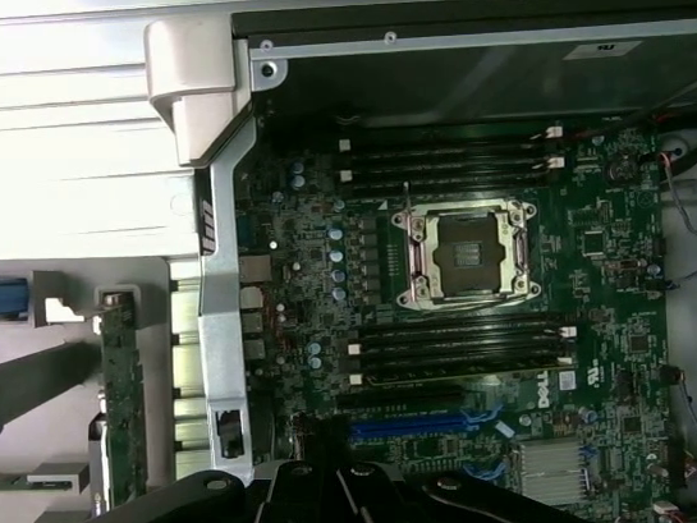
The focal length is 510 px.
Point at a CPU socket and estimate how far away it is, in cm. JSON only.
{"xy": [467, 246], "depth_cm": 34.9}
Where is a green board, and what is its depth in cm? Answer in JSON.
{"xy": [595, 233], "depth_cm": 35.3}
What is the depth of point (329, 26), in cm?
19.9
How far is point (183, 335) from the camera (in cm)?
37.1
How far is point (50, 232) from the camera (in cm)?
36.9
